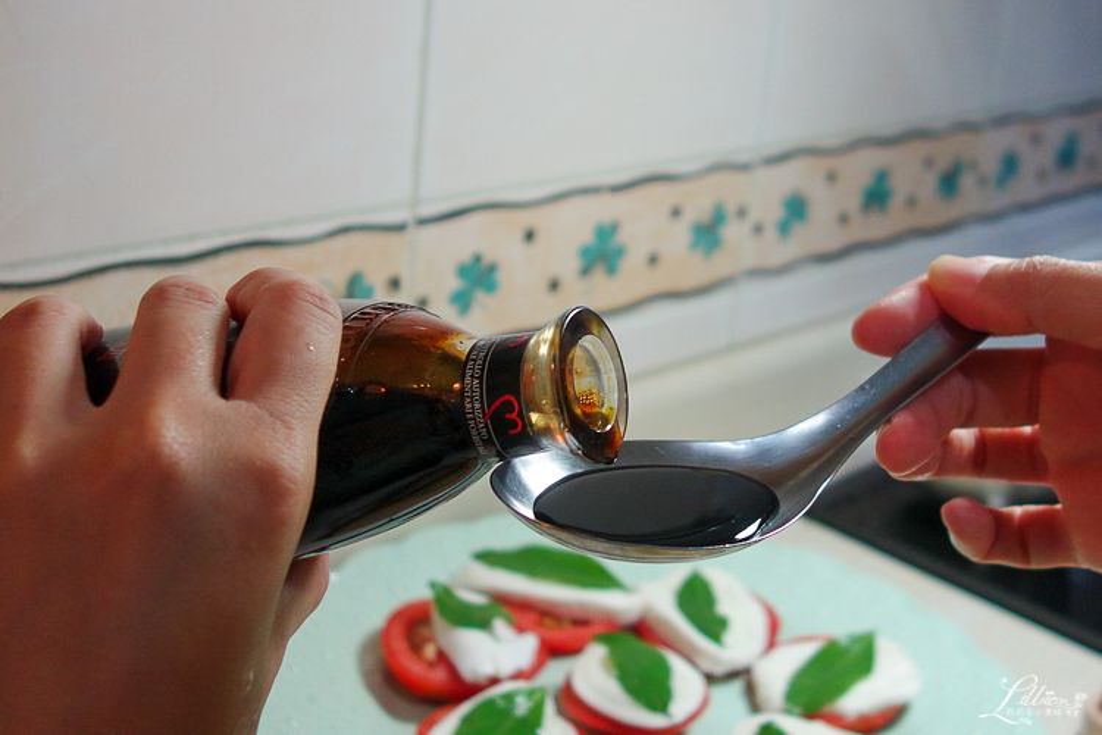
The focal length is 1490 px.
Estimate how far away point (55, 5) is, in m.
0.388
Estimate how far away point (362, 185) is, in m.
0.469
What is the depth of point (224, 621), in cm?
30.0
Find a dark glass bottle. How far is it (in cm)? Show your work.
Location: (438, 407)
Edge pixels: (99, 403), (623, 385)
Size in pixels = √((623 - 99)² + (403 - 385)²) = 524 px
Real size ≈ 12.2 cm
Distance from the camera = focal length × real size / size in pixels = 1490 × 12.2 / 524 = 34.7 cm
